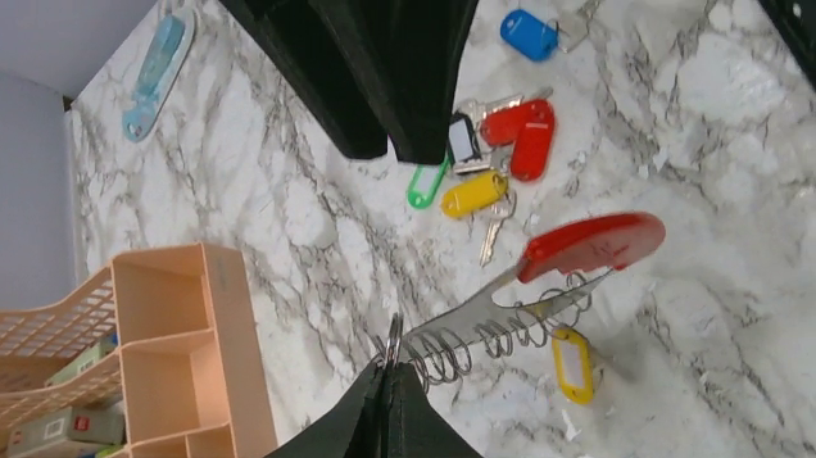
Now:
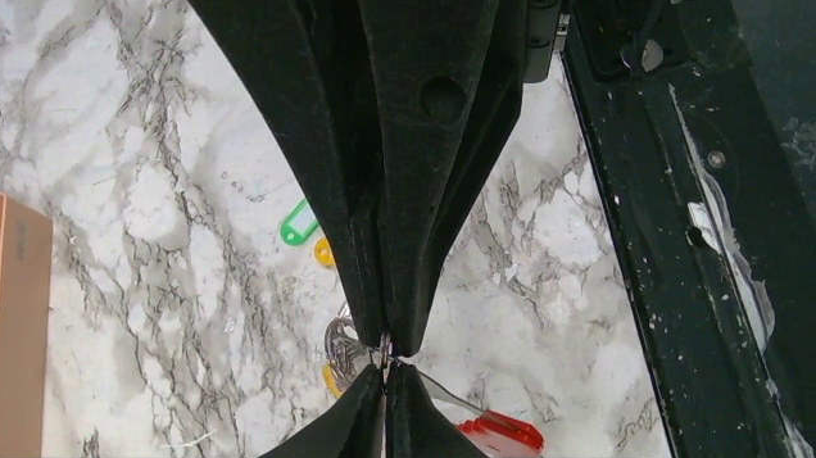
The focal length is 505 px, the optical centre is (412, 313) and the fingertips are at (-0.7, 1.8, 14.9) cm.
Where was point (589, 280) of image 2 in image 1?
[773, 132]
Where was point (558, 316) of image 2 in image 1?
[736, 191]
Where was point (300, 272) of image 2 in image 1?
[435, 232]
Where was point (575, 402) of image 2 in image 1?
[784, 292]
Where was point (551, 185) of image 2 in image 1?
[692, 33]
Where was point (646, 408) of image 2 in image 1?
out of view
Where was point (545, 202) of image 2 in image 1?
[689, 56]
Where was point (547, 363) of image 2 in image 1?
[733, 254]
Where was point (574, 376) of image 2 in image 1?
[775, 260]
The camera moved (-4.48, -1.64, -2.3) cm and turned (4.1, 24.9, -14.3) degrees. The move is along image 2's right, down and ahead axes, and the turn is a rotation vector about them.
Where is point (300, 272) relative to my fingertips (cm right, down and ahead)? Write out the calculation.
Same point in image 1: (435, 232)
Lens distortion: small
Without the rotation = (435, 232) rotated by (-4.1, -24.9, 14.3) degrees = (225, 244)
Parallax in x = 225 - 300 = -75 px
Pixels from centre = 225 - 412 = -187 px
Depth = (focal length * move right - pixels from centre * move ahead) / parallax = (505 * (-4.48) - (-187) * (-2.3)) / (-75) = (-2262.4 - 430.1) / (-75) = -2692.5 / (-75) = 35.9 cm
Right of the camera = (x - centre x) * depth / focal length = (300 - 412) * 35.9 / 505 = -8.0 cm
Down from the camera = (y - centre y) * depth / focal length = (272 - 313) * 35.9 / 505 = -2.9 cm
From the fingertips = (right, down, depth) - fingertips = (-8.0, -2.9, 35.9) - (-0.7, 1.8, 14.9) = (-7.3, -4.7, 21.0) cm
Between the fingers? no
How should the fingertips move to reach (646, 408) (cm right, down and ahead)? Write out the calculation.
Same point in image 1: out of view, so can't triangulate
Depth: about 31.5 cm
Right of the camera = (x - centre x) * depth / focal length = (646 - 412) * 31.5 / 505 = 14.6 cm
Down from the camera = (y - centre y) * depth / focal length = (408 - 313) * 31.5 / 505 = 5.9 cm
From the fingertips = (right, down, depth) - fingertips = (14.6, 5.9, 31.5) - (-0.7, 1.8, 14.9) = (15.3, 4.1, 16.6) cm
Between the fingers? no
